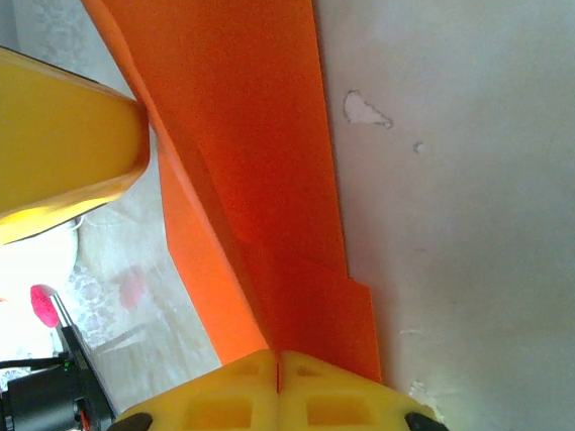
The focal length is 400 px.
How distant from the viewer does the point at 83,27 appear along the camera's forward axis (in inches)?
9.38

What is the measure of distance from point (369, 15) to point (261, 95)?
0.088 ft

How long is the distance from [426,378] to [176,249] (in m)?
0.110

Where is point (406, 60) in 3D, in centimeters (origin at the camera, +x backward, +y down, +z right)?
(-6.5, -2.5, 1.9)

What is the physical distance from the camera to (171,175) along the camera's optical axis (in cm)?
14.5

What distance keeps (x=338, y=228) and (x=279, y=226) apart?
0.046 ft

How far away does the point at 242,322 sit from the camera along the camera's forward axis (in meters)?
0.118

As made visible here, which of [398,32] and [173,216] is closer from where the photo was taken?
[398,32]

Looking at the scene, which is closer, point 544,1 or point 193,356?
point 544,1

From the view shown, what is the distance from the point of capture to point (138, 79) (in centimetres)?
9.7

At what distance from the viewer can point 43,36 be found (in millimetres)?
365

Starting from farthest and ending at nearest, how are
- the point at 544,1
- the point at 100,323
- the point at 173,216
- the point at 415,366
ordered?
the point at 100,323
the point at 173,216
the point at 415,366
the point at 544,1

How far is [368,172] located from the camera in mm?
75

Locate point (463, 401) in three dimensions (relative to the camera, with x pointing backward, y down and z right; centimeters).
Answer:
(-6.5, 3.0, 2.9)

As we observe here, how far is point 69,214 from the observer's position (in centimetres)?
10.5

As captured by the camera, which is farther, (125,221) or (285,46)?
(125,221)

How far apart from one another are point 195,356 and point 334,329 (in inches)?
3.60

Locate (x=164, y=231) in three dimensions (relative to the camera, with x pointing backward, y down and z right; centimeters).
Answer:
(-16.4, 0.7, -5.2)

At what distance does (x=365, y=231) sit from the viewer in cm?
7.7

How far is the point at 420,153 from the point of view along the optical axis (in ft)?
0.215

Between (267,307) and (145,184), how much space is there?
11.0 centimetres

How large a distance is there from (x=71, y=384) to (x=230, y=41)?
15.80 inches

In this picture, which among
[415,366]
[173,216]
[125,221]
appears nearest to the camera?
[415,366]
